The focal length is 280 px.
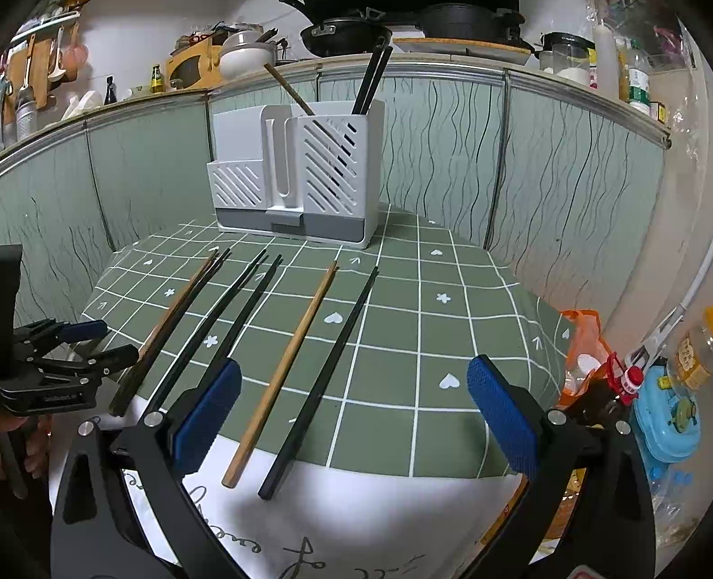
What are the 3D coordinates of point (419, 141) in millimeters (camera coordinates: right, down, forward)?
(143, -332, 556)

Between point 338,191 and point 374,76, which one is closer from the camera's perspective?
point 374,76

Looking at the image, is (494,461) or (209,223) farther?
(209,223)

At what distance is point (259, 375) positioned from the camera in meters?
0.19

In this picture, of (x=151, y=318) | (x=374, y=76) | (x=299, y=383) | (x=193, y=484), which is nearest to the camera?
(x=193, y=484)

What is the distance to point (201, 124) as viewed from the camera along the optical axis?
0.73 meters

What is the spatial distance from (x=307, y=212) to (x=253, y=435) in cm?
26.6

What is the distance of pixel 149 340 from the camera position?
0.20 metres

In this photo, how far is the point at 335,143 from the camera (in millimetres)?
278

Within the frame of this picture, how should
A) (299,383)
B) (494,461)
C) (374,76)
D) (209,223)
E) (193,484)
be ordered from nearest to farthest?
1. (193,484)
2. (494,461)
3. (299,383)
4. (374,76)
5. (209,223)

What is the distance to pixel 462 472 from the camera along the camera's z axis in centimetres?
13.1

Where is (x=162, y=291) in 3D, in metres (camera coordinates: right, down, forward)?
(-0.224, 0.004, 0.266)

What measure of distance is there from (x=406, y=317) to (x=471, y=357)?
0.07 metres

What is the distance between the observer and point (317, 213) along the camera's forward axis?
0.34 m

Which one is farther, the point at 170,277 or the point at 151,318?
the point at 170,277

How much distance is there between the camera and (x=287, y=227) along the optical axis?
359 millimetres

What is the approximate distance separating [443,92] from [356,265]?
46.5cm

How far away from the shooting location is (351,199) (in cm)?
31.3

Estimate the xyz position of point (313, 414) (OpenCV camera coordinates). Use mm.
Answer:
(-28, 82, 168)

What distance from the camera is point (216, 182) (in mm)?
348

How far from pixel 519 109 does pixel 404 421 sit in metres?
0.59

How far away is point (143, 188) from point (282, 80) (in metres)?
0.68
